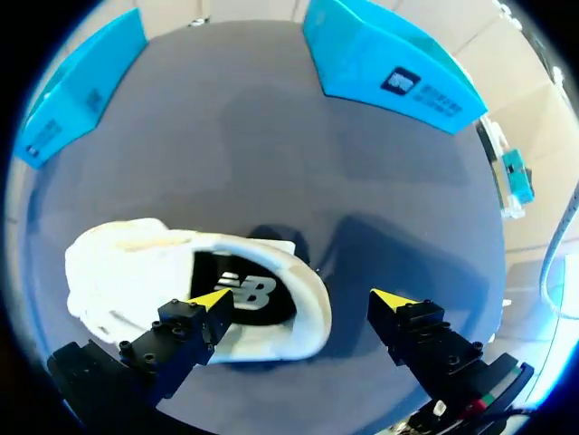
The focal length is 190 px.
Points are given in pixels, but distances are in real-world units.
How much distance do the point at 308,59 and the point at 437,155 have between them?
0.314 metres

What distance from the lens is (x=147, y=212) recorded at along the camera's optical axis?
0.165 metres

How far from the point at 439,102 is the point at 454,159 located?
15.1 cm

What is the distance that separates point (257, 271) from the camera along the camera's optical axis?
15.0cm

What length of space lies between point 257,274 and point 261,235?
0.054 metres

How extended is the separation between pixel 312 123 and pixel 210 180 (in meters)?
0.150

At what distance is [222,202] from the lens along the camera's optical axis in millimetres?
189

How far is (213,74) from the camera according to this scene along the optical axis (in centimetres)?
20.8

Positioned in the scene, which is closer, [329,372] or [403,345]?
[403,345]

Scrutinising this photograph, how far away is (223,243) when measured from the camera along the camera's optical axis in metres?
0.106

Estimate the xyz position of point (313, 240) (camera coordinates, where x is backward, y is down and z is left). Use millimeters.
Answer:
(-208, 19, -13)

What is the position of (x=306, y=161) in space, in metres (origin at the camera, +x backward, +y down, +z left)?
(-0.220, -0.073, -0.005)

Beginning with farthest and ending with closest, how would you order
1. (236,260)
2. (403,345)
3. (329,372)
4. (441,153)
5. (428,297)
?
(441,153) > (428,297) > (329,372) > (236,260) > (403,345)

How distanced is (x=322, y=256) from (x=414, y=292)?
16.1cm

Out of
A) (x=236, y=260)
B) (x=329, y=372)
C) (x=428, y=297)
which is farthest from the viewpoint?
(x=428, y=297)

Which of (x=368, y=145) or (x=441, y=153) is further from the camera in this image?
(x=441, y=153)

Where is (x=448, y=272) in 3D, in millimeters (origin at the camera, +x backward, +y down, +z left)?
(-260, 88, -263)

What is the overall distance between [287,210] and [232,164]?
81mm

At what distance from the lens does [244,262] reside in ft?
0.490

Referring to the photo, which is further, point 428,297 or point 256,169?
point 428,297

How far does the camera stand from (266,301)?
149 mm

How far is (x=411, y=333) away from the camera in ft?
0.198

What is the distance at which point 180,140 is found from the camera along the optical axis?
18.5cm
